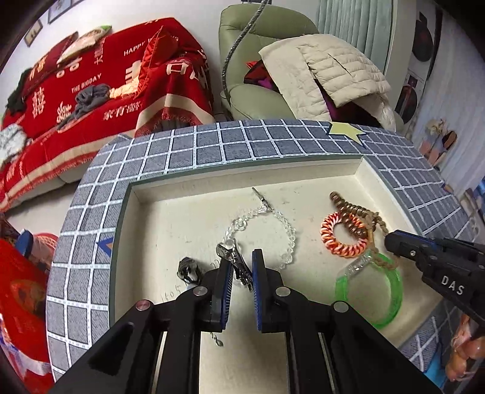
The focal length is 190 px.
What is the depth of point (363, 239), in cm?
15.4
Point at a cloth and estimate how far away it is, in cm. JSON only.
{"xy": [347, 75], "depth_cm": 41.2}
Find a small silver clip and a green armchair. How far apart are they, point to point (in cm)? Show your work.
Small silver clip: pixel (260, 196), depth ≈ 19.5 cm
Green armchair: pixel (251, 101), depth ≈ 54.7 cm
Difference in the image plane ≈ 33.6 cm
Depth difference = 54.7 − 19.5 = 35.2 cm
Straight-line distance = √(difference in the image plane² + depth difference²) = √(33.6² + 35.2²) = 48.7 cm
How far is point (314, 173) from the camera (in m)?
0.215
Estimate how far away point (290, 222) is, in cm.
17.9
